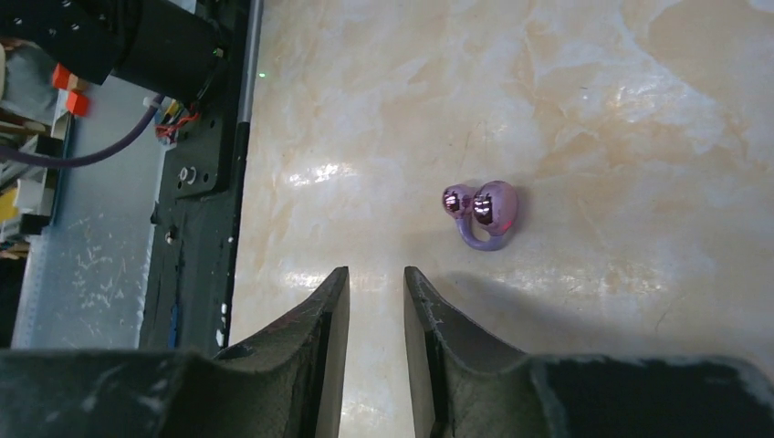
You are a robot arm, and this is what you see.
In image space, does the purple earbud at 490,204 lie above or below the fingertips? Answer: above
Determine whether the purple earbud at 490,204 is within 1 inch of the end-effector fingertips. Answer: no
